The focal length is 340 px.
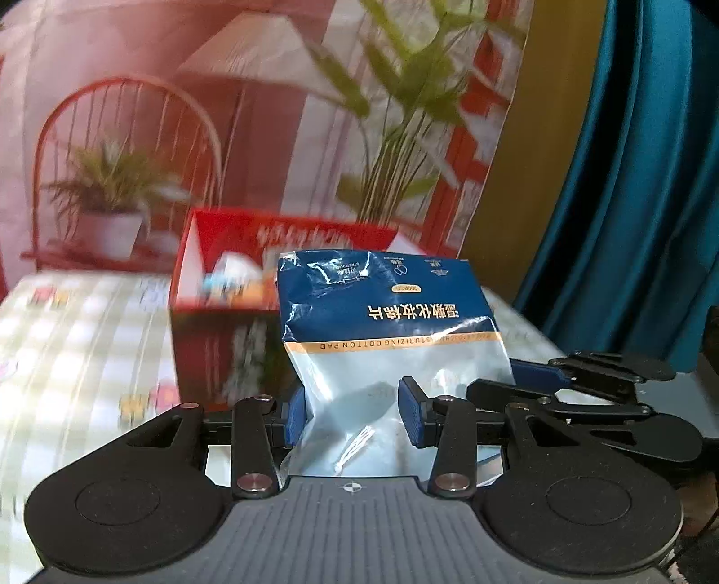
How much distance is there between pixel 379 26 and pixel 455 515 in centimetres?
59.9

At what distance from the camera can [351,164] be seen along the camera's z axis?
0.548 meters

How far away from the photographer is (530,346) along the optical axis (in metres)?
0.558

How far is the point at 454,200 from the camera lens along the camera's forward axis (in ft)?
2.078

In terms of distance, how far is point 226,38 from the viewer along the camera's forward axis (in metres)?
0.368

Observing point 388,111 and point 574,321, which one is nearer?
point 388,111

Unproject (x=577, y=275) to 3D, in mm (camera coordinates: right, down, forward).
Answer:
(525, -52, 666)

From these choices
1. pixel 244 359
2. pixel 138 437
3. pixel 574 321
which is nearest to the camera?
pixel 138 437

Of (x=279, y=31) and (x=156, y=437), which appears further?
(x=279, y=31)

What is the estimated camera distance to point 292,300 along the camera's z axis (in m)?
0.169

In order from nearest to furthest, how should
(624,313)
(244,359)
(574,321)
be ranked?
(244,359), (624,313), (574,321)

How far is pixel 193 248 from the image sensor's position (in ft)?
1.119

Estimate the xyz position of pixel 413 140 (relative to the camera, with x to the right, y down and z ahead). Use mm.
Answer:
(103, -278, 543)

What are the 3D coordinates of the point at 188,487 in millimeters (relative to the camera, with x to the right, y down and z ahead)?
(-32, 37, 51)

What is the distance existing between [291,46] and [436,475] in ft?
1.837

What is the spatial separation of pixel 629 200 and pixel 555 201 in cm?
21.8

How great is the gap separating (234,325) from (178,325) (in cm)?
4.4

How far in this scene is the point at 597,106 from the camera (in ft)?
1.791

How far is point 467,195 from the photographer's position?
2.077 ft

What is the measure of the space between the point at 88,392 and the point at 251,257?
0.903 feet

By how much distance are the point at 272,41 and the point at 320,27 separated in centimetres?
7.8

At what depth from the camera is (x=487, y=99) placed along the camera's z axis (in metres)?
0.518

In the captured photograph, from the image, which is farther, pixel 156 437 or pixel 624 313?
pixel 624 313
